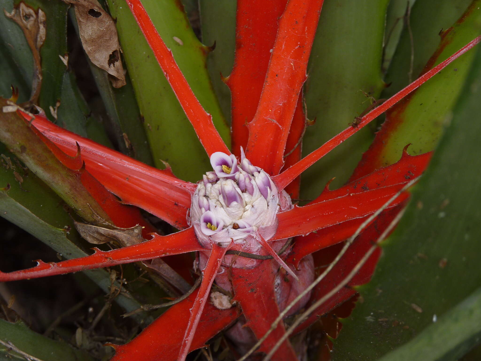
which is deeper the purple flower petal at (224, 165) or the withered leaf fragment at (33, 40)
The withered leaf fragment
For this image, determine the depth of the plant center rosette.
~38.9 centimeters
need distance the plant center rosette at (245, 229) to the purple flower petal at (224, 165)
~5.2 centimeters
What's the depth to the dried brown leaf at (110, 234)?
~42.2 centimeters
Check which of the point at (176, 142) and the red leaf at (125, 174) is farther from the camera.
The point at (176, 142)
In three-dimensional space, how far apart are the dried brown leaf at (110, 234) and the red leaf at (125, 174)?
~4.7 centimeters
Tell me the distance between the camera and the point at (38, 250).
~61.9 centimeters
